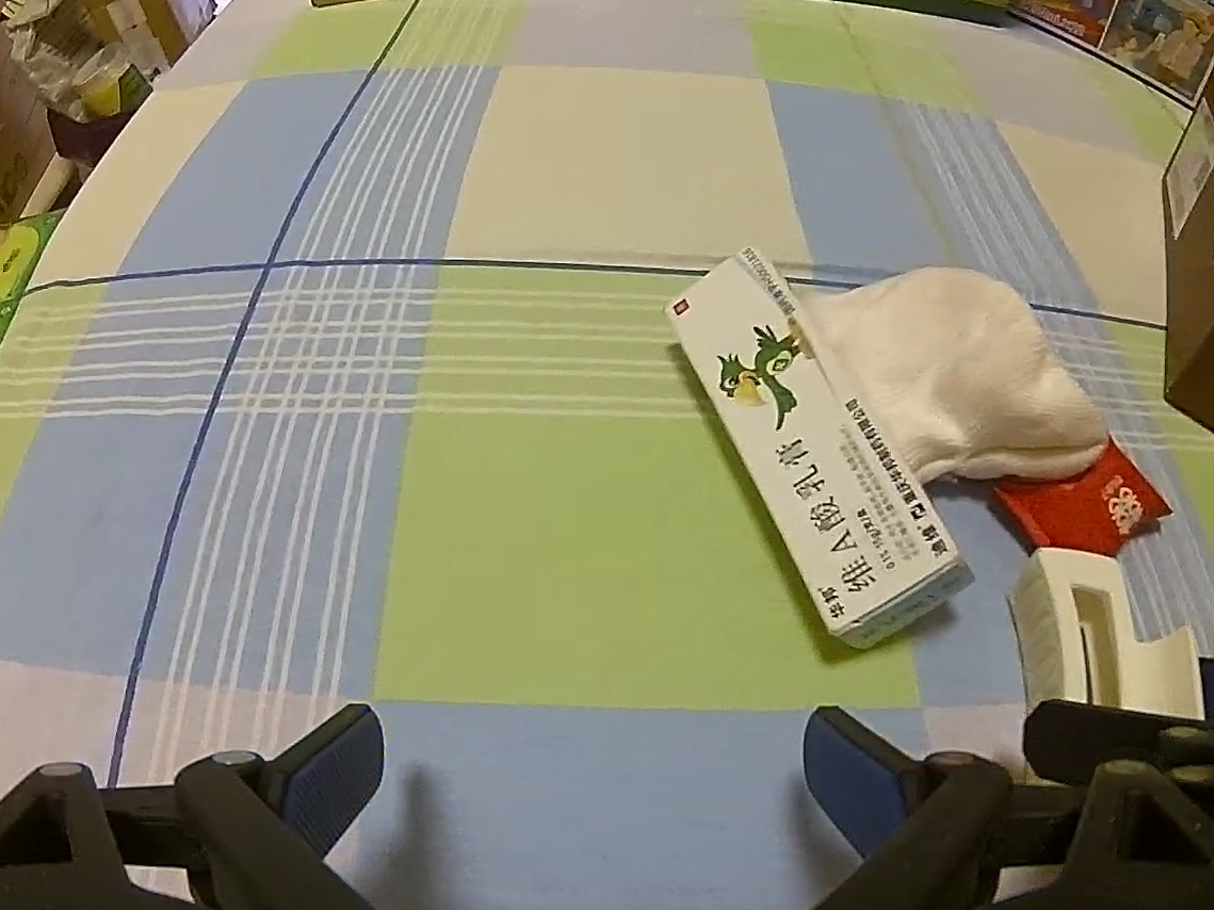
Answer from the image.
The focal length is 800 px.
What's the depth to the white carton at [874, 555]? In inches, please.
8 inches
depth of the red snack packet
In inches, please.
9 inches
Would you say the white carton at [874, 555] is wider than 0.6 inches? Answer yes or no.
yes
